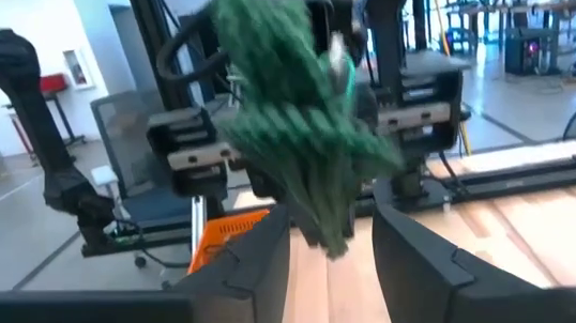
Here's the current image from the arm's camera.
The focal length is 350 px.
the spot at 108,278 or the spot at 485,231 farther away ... the spot at 108,278
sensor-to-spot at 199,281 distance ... 6 centimetres
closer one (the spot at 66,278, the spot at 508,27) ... the spot at 66,278
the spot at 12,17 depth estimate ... 408 centimetres
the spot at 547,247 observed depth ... 46 centimetres
